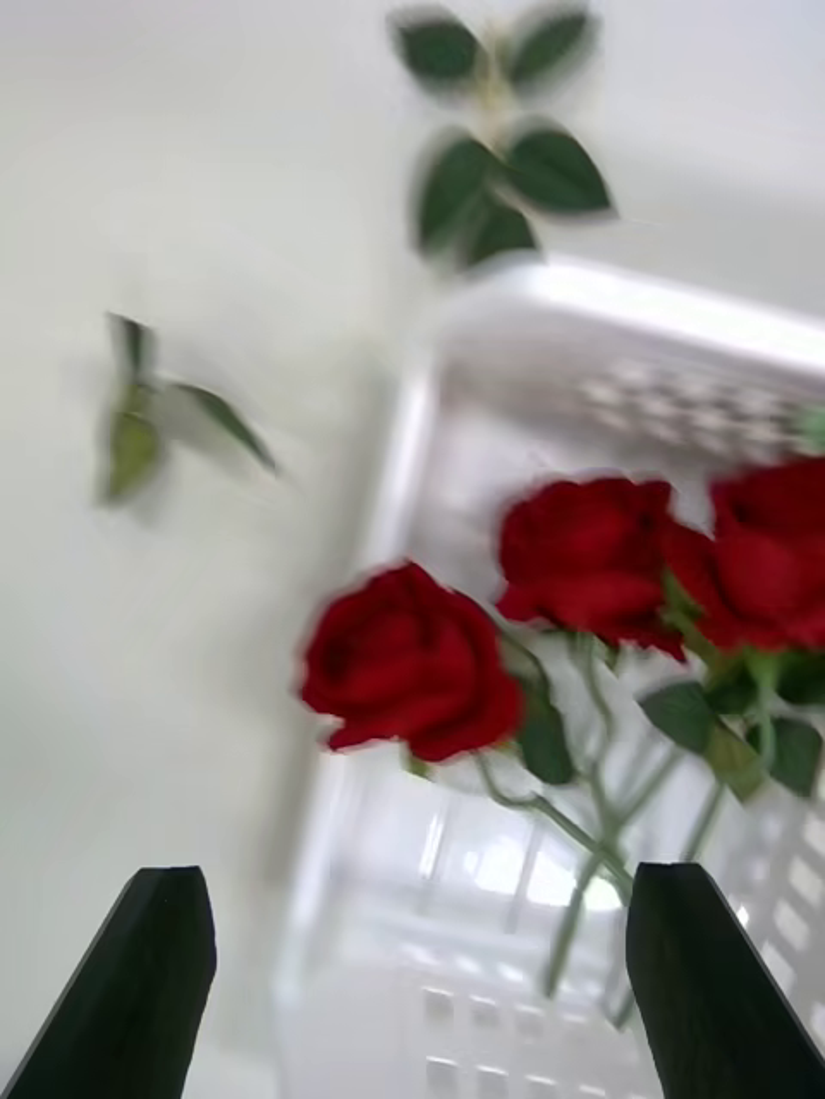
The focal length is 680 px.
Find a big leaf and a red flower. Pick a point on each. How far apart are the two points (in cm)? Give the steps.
Big leaf: at (542, 165), depth ≈ 30.7 cm
Red flower: at (602, 558), depth ≈ 27.4 cm
Offset in the image plane ≈ 18.1 cm
Depth offset = 30.7 − 27.4 = 3.3 cm
Total distance = √(offset in the image plane² + depth offset²) = √(18.1² + 3.3²) = 18.4 cm
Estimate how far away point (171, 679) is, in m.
0.350
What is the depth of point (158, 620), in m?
0.345
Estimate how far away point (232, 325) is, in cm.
32.3
